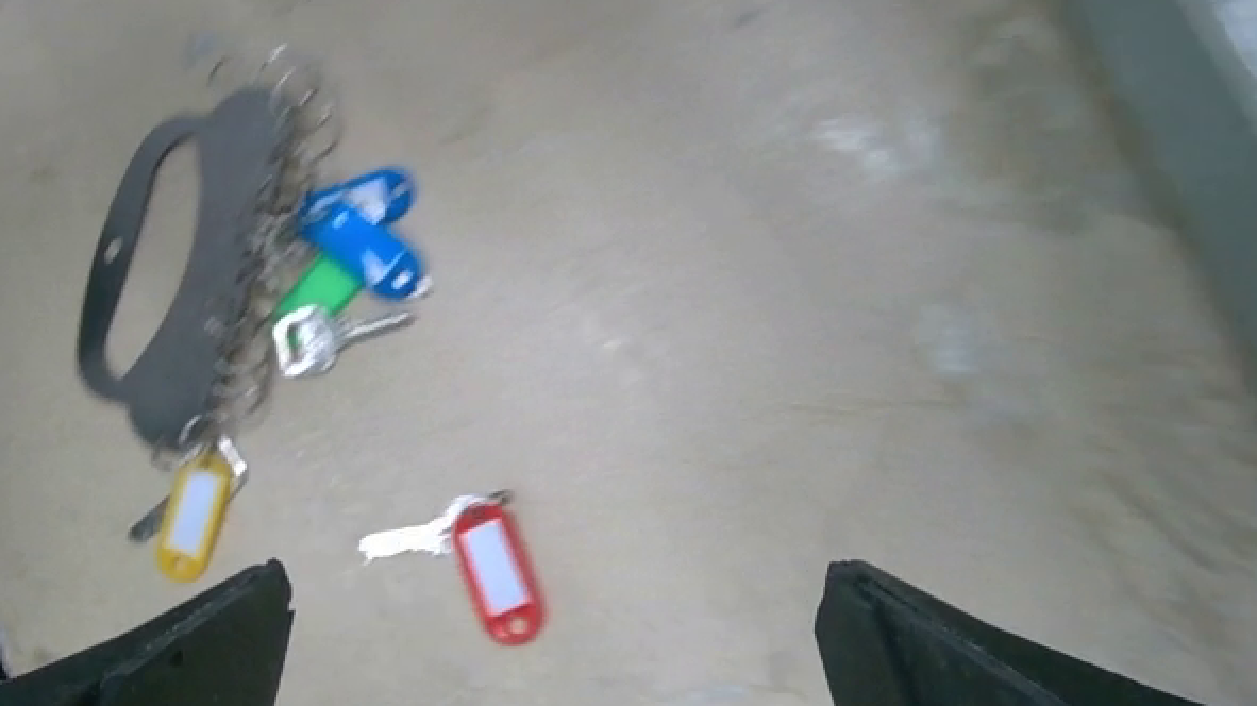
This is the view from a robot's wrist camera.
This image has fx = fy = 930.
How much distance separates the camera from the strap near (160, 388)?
0.361 m
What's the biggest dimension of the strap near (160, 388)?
0.135 m
